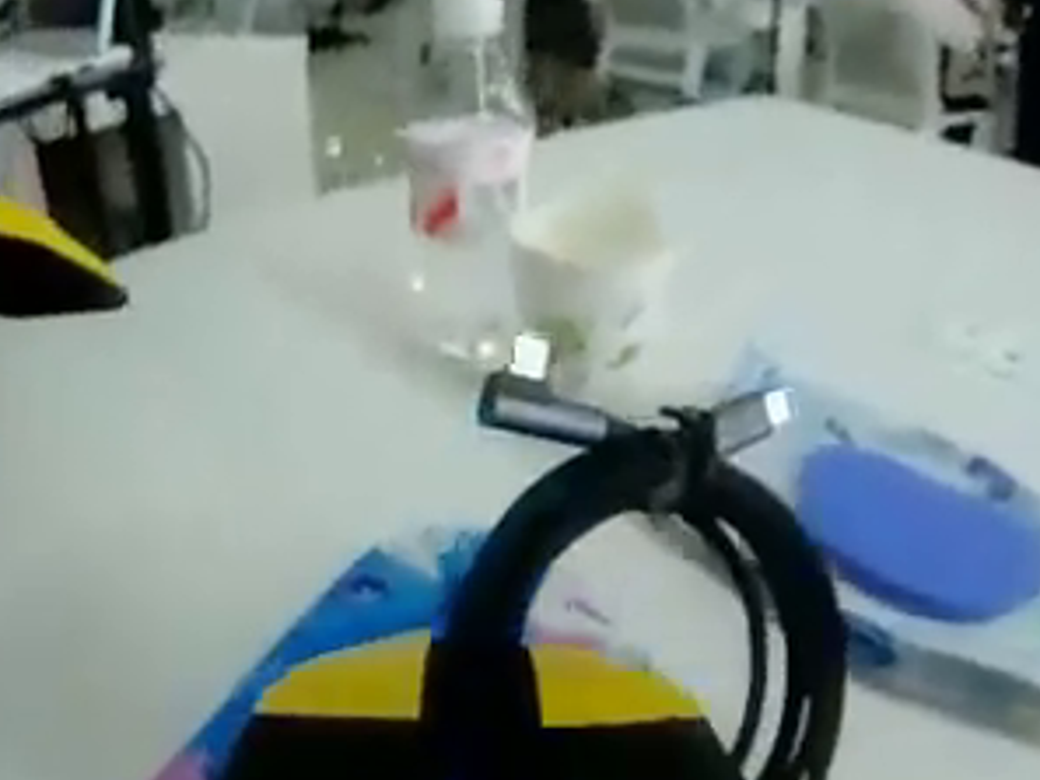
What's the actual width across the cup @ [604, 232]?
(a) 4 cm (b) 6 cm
(b)
